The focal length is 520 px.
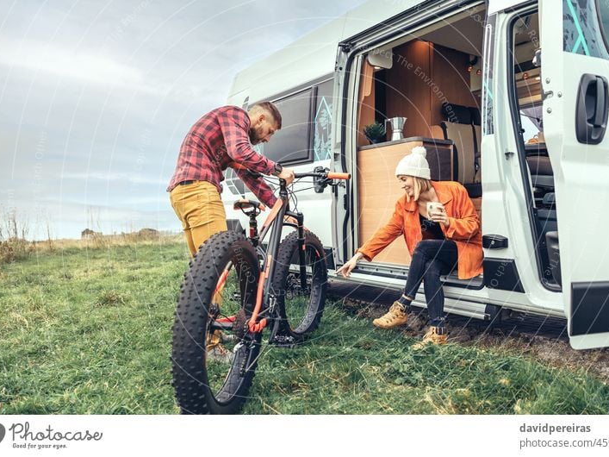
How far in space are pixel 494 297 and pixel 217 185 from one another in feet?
4.97

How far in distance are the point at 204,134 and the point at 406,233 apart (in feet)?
4.46

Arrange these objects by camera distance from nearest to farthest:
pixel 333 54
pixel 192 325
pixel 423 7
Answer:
1. pixel 192 325
2. pixel 423 7
3. pixel 333 54

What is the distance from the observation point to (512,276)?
98.2 inches

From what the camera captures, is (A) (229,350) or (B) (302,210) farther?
(B) (302,210)

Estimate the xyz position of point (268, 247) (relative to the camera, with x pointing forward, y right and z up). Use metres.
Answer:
(2.46, -0.17, -0.09)

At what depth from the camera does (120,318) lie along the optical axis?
3785 mm

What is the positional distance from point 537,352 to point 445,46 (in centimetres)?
335

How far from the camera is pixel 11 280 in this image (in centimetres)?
451

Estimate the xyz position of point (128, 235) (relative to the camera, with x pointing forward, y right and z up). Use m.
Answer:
(5.19, -1.76, -0.07)

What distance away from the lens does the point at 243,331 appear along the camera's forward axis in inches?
86.7

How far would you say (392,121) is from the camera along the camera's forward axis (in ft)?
12.7

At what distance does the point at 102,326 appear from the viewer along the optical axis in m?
3.59

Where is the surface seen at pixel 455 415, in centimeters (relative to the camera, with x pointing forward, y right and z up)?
(203, 59, -73)

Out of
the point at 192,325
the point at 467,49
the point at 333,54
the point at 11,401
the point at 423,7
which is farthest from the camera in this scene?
the point at 467,49

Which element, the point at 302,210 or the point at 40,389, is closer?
the point at 40,389

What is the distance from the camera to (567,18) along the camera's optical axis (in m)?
1.97

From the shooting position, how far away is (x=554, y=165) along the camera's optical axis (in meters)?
1.97

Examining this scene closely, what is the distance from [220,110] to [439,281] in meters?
1.53

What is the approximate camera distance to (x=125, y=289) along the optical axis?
465cm

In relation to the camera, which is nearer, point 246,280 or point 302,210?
point 246,280

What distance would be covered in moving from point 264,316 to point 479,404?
0.98 meters

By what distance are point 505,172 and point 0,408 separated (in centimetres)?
251
